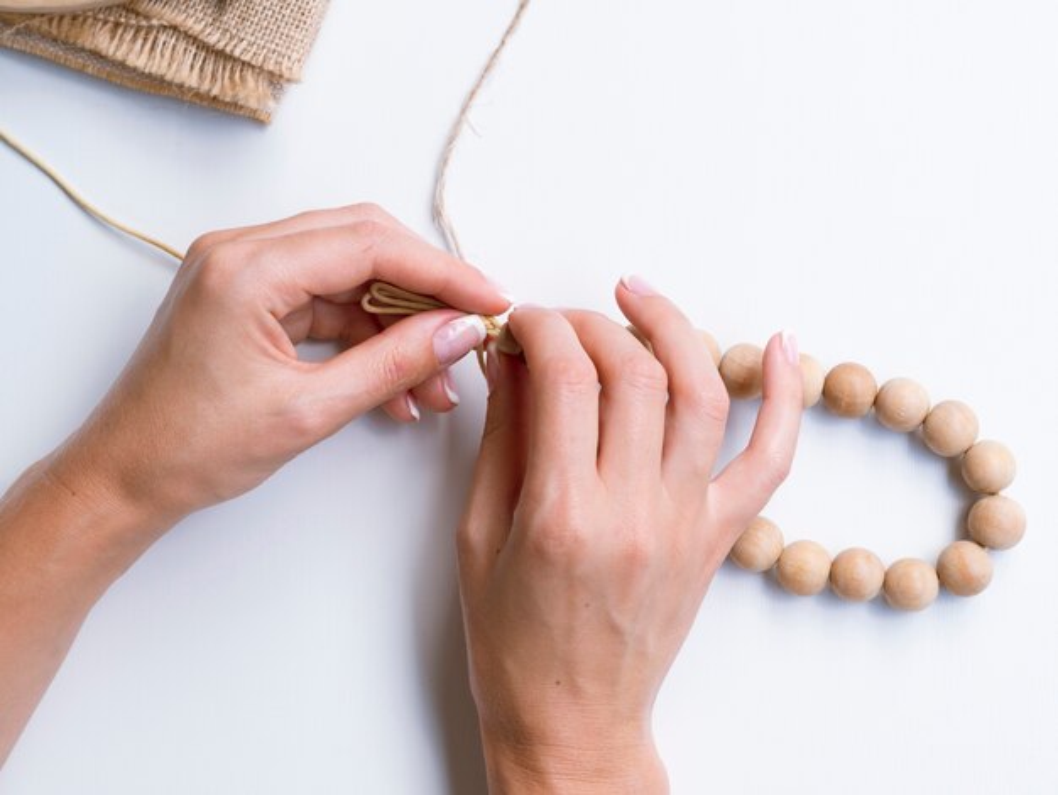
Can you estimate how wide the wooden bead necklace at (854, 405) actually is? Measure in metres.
Around 0.086 metres, I'd say.
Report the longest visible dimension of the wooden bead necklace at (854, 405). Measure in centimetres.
That's around 25.0 centimetres.
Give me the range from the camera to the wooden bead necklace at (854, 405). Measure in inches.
Close to 25.4 inches.
